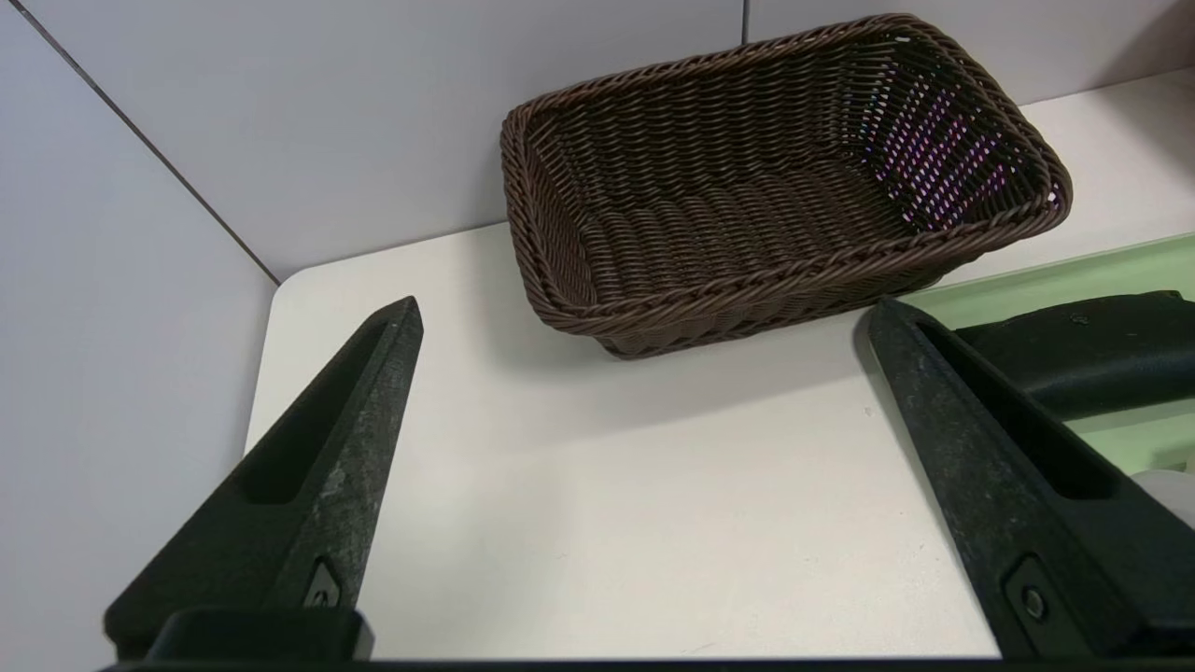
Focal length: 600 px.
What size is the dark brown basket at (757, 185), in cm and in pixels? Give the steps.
Real span: about 30.0 cm
Edge pixels: (514, 242), (1031, 126)
Apparent span = sqrt((1031 - 514)^2 + (242 - 126)^2) = 530 px
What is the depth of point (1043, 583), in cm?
7.2
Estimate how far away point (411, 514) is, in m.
0.38
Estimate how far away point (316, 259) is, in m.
0.51
